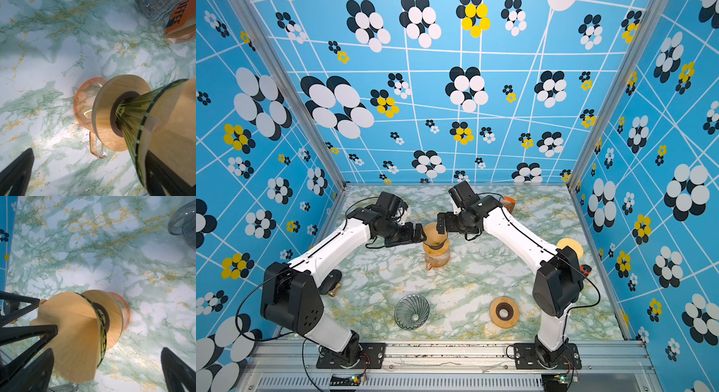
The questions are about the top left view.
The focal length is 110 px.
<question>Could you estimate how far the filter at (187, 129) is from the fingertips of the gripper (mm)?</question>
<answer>Approximately 113 mm.</answer>
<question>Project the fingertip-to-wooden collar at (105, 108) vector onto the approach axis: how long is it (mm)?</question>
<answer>The wooden collar at (105, 108): 48 mm.</answer>
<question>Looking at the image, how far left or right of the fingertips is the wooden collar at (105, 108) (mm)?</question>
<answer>Maybe 24 mm to the right.</answer>
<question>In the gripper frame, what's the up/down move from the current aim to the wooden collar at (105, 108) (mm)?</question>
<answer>Around 10 mm up, I think.</answer>
